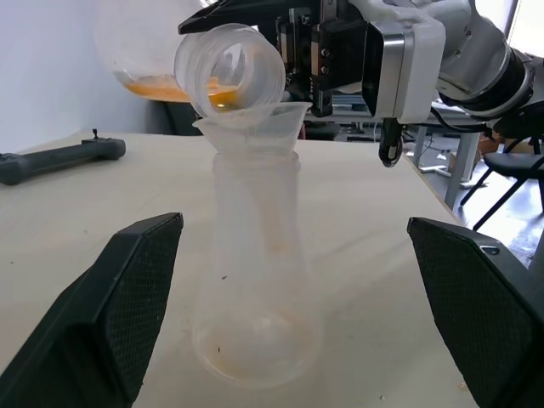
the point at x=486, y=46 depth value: 0.260 m
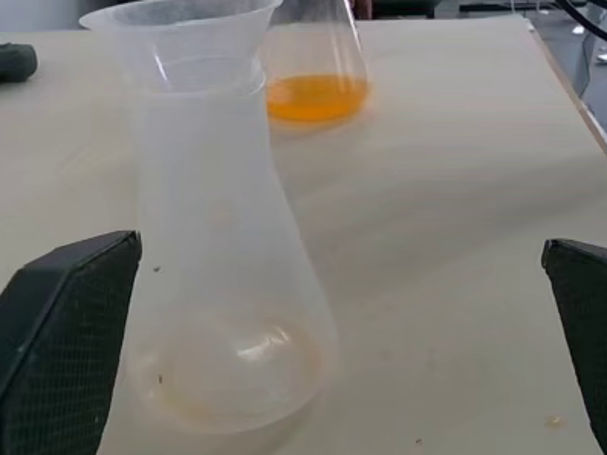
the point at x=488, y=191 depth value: 0.378 m
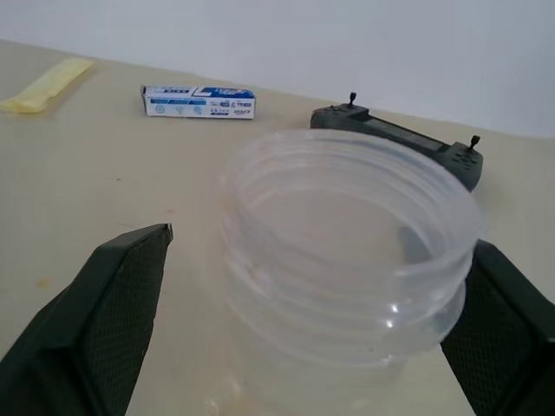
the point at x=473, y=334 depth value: 0.073 m
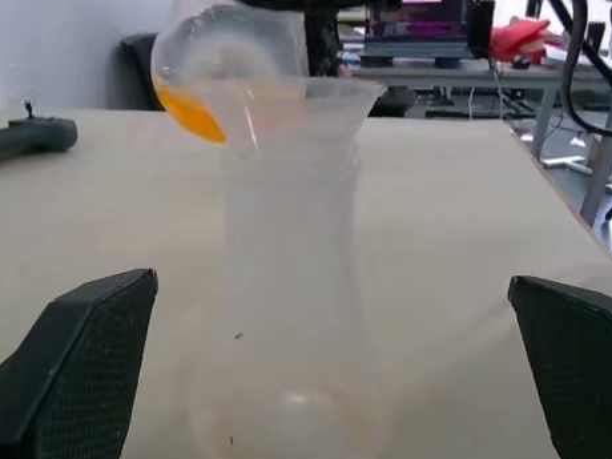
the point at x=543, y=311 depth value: 0.092 m
